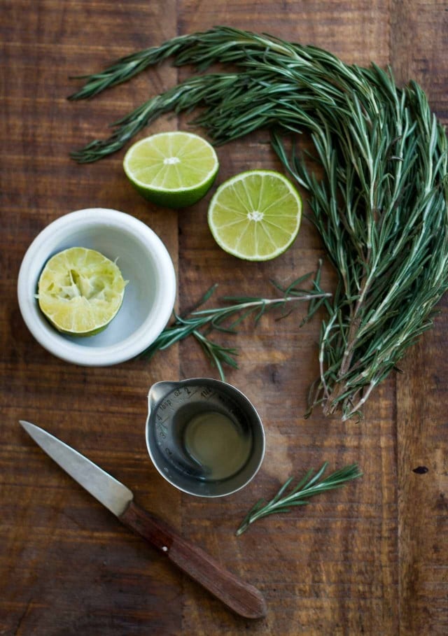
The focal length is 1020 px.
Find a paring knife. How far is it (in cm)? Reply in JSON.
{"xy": [152, 527], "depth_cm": 56.4}
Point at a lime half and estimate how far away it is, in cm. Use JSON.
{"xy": [171, 168], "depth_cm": 56.1}
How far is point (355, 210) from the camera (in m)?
0.571
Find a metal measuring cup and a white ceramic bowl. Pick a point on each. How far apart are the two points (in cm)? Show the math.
Metal measuring cup: at (203, 435), depth ≈ 56.7 cm
White ceramic bowl: at (134, 269), depth ≈ 57.1 cm
Gap in the image plane ≈ 10.1 cm
Depth gap = 57.1 - 56.7 = 0.4 cm
Straight-line distance = √(gap in the image plane² + depth gap²) = √(10.1² + 0.4²) = 10.1 cm
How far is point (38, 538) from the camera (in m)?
0.578
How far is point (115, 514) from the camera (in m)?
0.567
